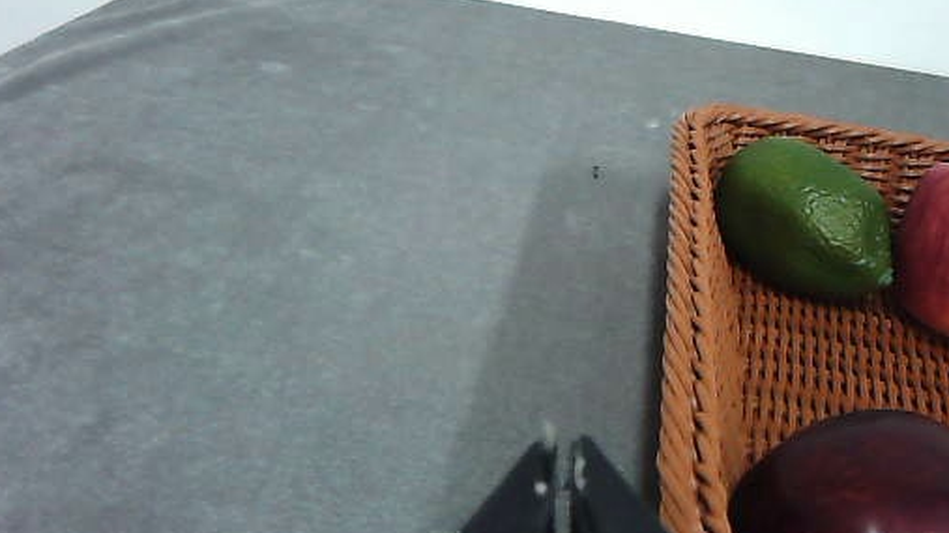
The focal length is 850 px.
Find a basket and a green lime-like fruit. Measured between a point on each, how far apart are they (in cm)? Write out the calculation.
Basket: at (760, 360), depth ≈ 32.6 cm
Green lime-like fruit: at (802, 219), depth ≈ 34.2 cm
Gap across the image ≈ 5.8 cm
Depth gap = 34.2 - 32.6 = 1.6 cm
Total distance = √(gap across the image² + depth gap²) = √(5.8² + 1.6²) = 6.0 cm
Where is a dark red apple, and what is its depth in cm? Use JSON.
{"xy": [876, 528], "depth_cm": 19.3}
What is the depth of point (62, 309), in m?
0.313
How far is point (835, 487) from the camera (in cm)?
20.1
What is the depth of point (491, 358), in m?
0.324
